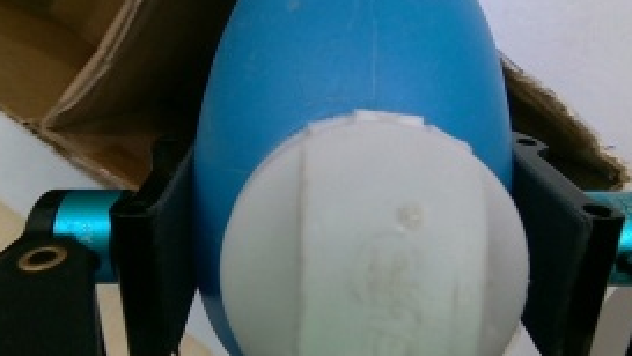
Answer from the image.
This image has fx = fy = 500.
Given the spot at pixel column 19, row 260 and the spot at pixel column 531, row 112, the farther one from the lens is the spot at pixel column 531, row 112.
In camera coordinates, the spot at pixel column 137, row 179 has a depth of 155 millimeters.
Measured from the camera, the closer of the spot at pixel column 494, row 31 and the spot at pixel column 40, row 21 is the spot at pixel column 40, row 21.
Ranking the spot at pixel column 133, row 158 and the spot at pixel column 503, row 3 by depth, the farther comes out as the spot at pixel column 503, row 3.
